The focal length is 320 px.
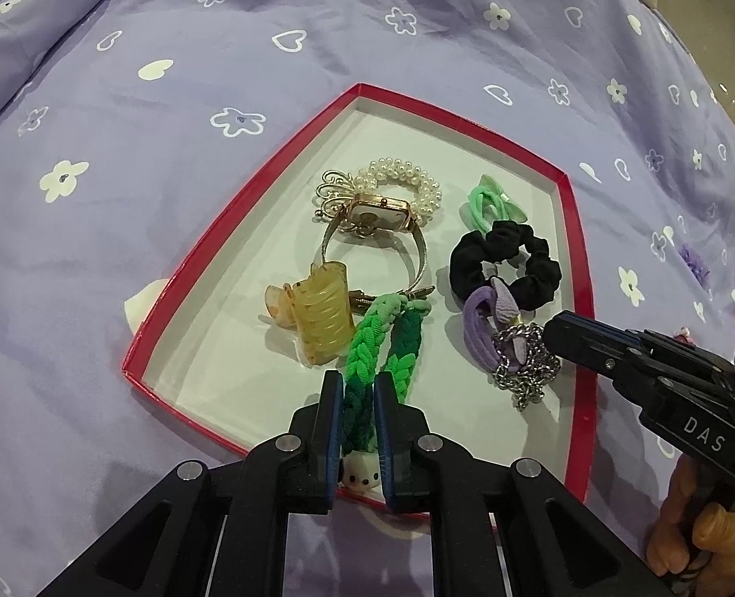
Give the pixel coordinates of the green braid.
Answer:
[371,342]

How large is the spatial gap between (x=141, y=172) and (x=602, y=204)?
0.422 meters

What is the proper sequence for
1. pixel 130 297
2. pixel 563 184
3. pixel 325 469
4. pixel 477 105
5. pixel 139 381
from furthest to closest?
1. pixel 477 105
2. pixel 563 184
3. pixel 130 297
4. pixel 139 381
5. pixel 325 469

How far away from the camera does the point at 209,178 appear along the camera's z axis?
17.1cm

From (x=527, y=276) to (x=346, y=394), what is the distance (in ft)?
0.415

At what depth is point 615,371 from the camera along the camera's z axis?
110 millimetres

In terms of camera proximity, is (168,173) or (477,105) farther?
(477,105)

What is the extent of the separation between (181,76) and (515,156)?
0.315 meters

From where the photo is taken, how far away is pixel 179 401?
0.390 feet

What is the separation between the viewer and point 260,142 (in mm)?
195

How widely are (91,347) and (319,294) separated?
0.381ft

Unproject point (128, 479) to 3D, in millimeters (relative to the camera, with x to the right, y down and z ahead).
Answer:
(-98, 75, 90)

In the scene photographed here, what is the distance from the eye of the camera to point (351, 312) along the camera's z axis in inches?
5.58

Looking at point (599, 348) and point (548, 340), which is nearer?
point (599, 348)

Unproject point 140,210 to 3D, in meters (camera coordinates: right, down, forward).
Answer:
(-0.132, -0.052, 0.149)

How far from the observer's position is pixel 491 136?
24.7cm

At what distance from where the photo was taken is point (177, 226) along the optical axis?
0.153m

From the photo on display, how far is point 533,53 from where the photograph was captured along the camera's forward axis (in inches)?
12.19
